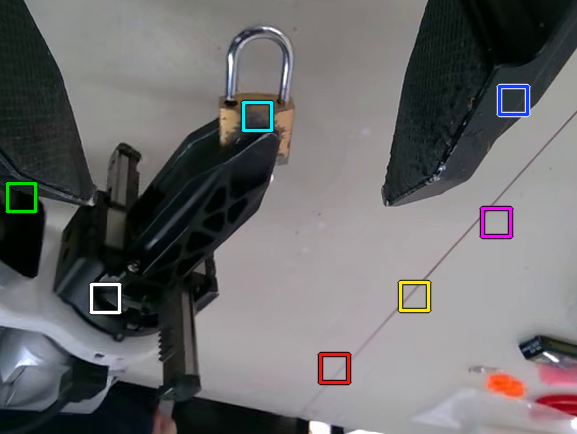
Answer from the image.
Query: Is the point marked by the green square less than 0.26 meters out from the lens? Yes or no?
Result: Yes.
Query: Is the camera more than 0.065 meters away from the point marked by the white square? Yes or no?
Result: Yes.
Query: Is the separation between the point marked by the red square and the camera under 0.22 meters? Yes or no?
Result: No.
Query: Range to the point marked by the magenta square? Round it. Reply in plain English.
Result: The depth is 0.29 meters.
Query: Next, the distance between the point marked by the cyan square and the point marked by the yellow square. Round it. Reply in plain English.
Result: approx 0.29 meters
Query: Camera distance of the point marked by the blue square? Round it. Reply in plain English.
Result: About 0.06 meters from the camera.
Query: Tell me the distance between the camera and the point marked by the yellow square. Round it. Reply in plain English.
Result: It's roughly 0.37 meters from the lens.
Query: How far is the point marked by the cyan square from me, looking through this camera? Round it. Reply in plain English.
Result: Around 0.12 meters.
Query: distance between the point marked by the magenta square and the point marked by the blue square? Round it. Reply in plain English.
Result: About 0.25 meters, straight-line.
